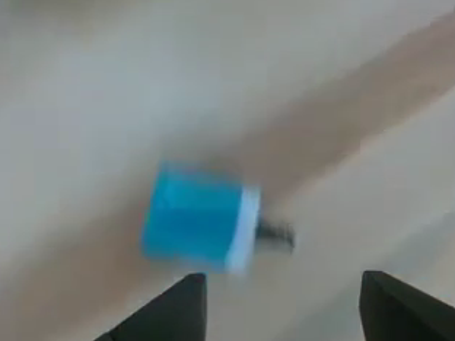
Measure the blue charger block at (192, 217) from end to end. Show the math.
Actual size ≈ 3.4 cm
Opposite edges: (149, 210), (256, 229)
Size in the image = sqrt((256 - 149)^2 + (229 - 210)^2) = 109 px
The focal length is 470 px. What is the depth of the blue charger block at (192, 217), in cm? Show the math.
Depth = focal length * actual size / size in the image = 470 * 3.4 / 109 = 14.7 cm
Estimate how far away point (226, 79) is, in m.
0.177
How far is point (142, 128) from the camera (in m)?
0.173
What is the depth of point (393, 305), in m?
0.087
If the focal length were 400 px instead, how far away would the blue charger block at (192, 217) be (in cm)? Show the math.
Depth = focal length * actual size / size in the image = 400 * 3.4 / 109 = 12.5 cm
